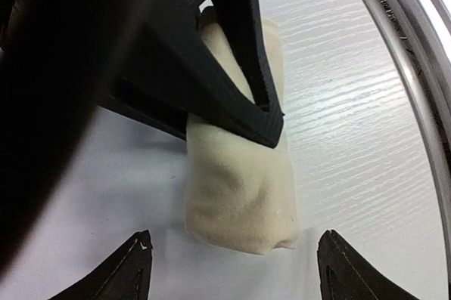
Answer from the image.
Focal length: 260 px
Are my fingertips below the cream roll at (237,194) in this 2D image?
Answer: Yes.
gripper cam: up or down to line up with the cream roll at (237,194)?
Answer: That's a move up.
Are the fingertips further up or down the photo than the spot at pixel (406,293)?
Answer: In the photo, the fingertips appear further up.
